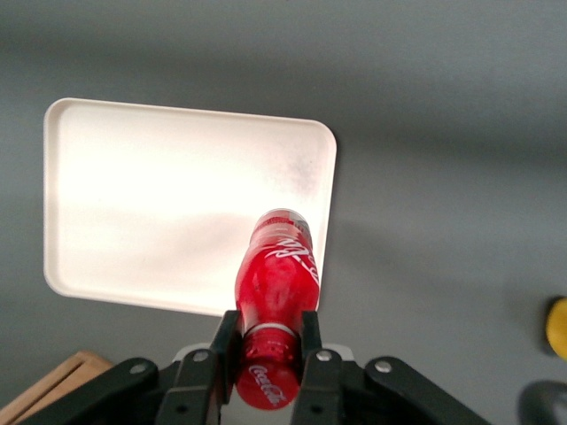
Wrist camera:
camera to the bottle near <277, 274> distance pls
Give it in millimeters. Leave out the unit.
185
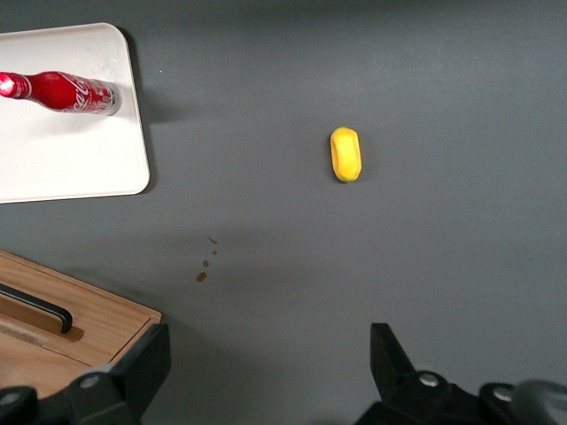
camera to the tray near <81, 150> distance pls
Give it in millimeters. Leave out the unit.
576
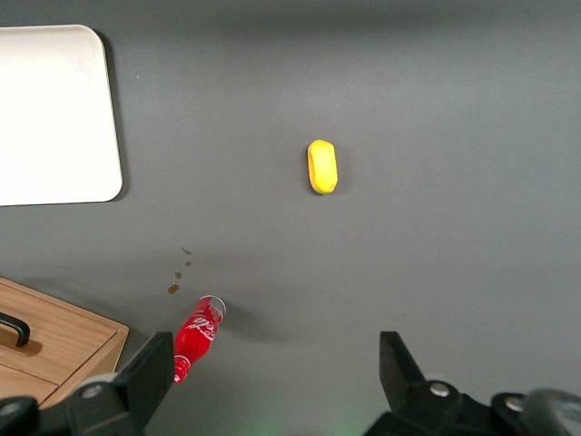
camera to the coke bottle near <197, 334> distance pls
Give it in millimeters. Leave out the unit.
501
